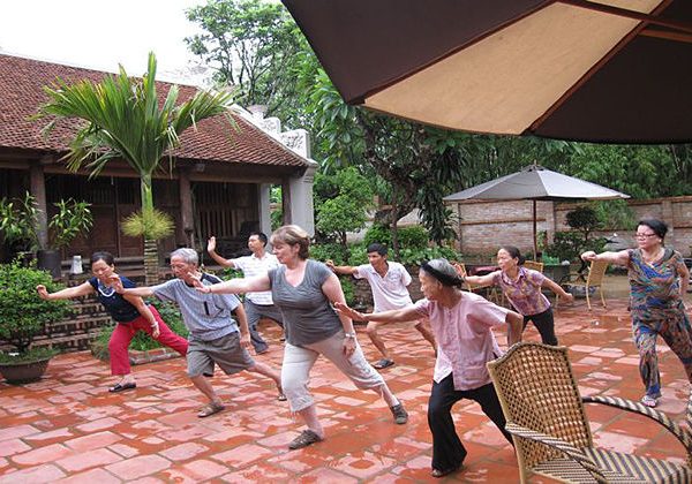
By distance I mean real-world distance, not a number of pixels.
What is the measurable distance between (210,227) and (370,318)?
42.9ft

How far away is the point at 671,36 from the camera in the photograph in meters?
2.87

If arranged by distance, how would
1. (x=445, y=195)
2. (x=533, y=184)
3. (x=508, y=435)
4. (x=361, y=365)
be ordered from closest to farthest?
(x=508, y=435) < (x=361, y=365) < (x=533, y=184) < (x=445, y=195)

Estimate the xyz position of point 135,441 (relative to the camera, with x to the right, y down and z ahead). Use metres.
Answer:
(-1.65, 1.57, 4.76)

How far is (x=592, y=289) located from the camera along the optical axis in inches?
503

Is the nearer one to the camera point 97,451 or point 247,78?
point 97,451

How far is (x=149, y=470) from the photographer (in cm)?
413

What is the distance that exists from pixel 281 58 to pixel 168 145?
1934 cm

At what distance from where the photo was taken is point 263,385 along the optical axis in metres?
6.39

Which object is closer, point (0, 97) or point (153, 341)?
point (153, 341)

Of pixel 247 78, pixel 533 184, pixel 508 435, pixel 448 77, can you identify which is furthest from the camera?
pixel 247 78

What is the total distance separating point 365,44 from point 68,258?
12848mm

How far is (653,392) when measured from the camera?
4.95 m

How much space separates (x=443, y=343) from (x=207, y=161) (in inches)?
420

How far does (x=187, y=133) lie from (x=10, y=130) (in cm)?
389

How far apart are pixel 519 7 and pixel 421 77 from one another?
1.97 ft

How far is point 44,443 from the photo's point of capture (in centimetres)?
486

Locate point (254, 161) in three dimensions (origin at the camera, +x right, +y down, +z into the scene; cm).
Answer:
(-213, -186, 1415)

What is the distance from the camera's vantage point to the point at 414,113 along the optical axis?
3.04 m

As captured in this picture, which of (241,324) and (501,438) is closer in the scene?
(501,438)

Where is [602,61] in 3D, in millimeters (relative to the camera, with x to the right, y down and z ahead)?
(1299, -914, 3082)

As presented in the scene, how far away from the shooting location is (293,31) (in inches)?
859

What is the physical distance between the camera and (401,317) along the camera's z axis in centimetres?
397
